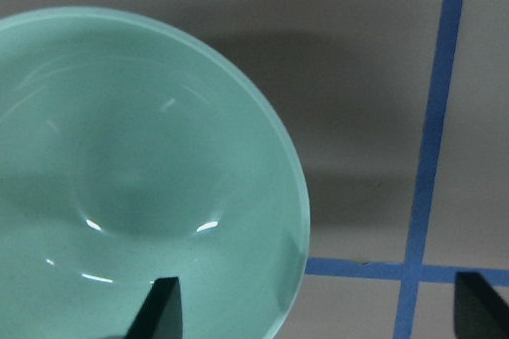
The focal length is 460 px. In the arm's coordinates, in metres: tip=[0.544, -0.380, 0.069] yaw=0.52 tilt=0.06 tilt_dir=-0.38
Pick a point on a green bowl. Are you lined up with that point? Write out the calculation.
Green bowl: pixel (124, 161)
Spot straight below the gripper: (312, 276)
Error right in the picture ~ -0.081 m
Error up in the picture ~ 0.032 m
Picture right, in the arm's axes = (cos(yaw), sin(yaw)) = (cos(0.52), sin(0.52)) = (0.868, 0.497)
Picture up, in the arm's axes = (-sin(yaw), cos(yaw)) = (-0.497, 0.868)
Move = error right * picture right + error up * picture up = -0.081 * (0.868, 0.497) + 0.032 * (-0.497, 0.868) = (-0.086, -0.012) m
Goal = tip + move = (0.544, -0.380) + (-0.086, -0.012) = (0.458, -0.392) m
Length of the move = sqrt((-0.086)**2 + (-0.012)**2) = 0.087 m
Lined up (within 0.02 m)? 0.087 >= 0.02, so no
